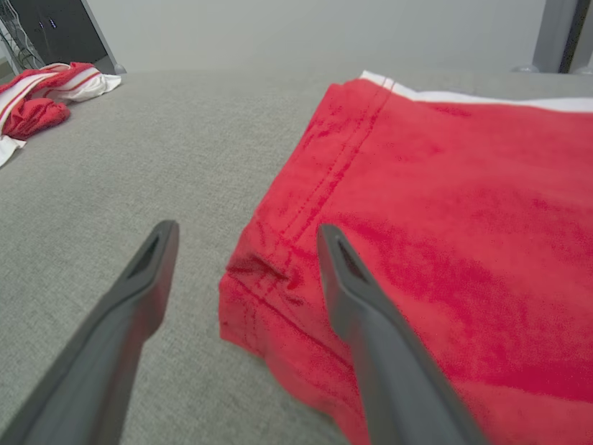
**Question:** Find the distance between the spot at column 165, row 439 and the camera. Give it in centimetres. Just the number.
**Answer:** 12

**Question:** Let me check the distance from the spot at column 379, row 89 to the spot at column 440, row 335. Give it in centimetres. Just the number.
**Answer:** 12

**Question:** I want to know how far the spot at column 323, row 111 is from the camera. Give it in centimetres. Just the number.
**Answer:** 16

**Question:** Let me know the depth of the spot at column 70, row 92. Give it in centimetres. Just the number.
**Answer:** 40

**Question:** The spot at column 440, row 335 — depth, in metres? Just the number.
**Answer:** 0.10

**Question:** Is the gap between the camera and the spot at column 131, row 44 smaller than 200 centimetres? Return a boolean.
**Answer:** true

